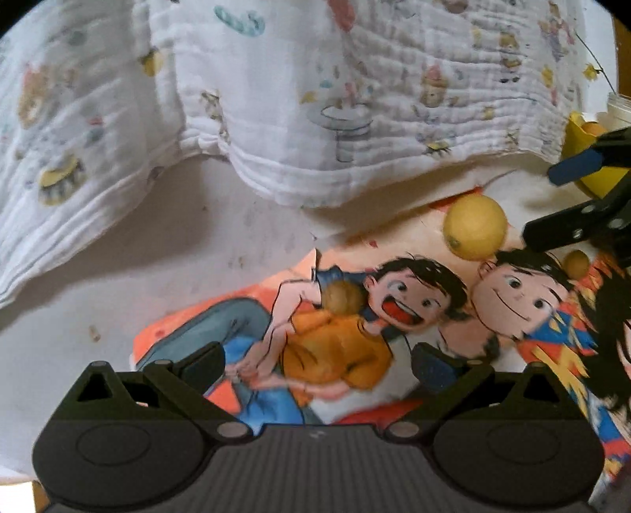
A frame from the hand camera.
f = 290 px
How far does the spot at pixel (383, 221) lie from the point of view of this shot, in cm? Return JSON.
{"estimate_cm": 24.5}
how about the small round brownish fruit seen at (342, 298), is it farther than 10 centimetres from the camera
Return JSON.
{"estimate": true}
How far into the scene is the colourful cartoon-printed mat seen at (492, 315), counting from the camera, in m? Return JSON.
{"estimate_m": 0.186}
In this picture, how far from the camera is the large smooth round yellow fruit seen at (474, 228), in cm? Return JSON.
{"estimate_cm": 20.5}
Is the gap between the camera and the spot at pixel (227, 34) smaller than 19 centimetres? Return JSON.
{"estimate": true}
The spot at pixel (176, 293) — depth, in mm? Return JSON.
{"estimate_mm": 212}
